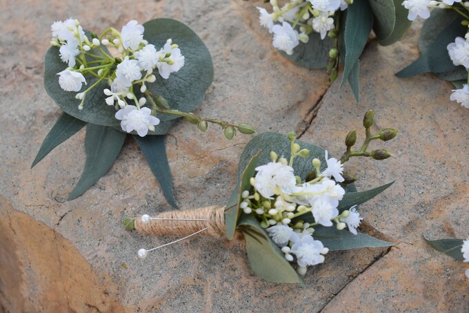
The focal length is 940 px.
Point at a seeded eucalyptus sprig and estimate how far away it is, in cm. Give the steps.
Pixel: (367, 140)
Edge pixels: (340, 159), (391, 128)
Apparent size = √((391 − 340)² + (159 − 128)²) = 60 px
Real size ≈ 2.6 cm
Depth = focal length × real size / apparent size = 940 × 2.6 / 60 = 40.7 cm
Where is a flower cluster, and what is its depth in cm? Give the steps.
Pixel: (297, 203)
Edge pixels: (271, 153), (327, 251)
Apparent size = √((327 − 271)² + (251 − 153)²) = 113 px
Real size ≈ 4.6 cm
Depth = focal length × real size / apparent size = 940 × 4.6 / 113 = 38.3 cm
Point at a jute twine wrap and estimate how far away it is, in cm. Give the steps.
Pixel: (186, 225)
Edge pixels: (135, 226), (223, 220)
Apparent size = √((223 − 135)² + (226 − 220)²) = 88 px
Real size ≈ 3.8 cm
Depth = focal length × real size / apparent size = 940 × 3.8 / 88 = 40.6 cm
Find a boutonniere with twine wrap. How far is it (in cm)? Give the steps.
Pixel: (283, 206)
Edge pixels: (138, 251), (391, 183)
Apparent size = √((391 − 138)² + (251 − 183)²) = 262 px
Real size ≈ 10.8 cm
Depth = focal length × real size / apparent size = 940 × 10.8 / 262 = 38.7 cm
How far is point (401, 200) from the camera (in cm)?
41.9
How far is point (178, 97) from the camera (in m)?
0.444
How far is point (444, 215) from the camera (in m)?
0.414
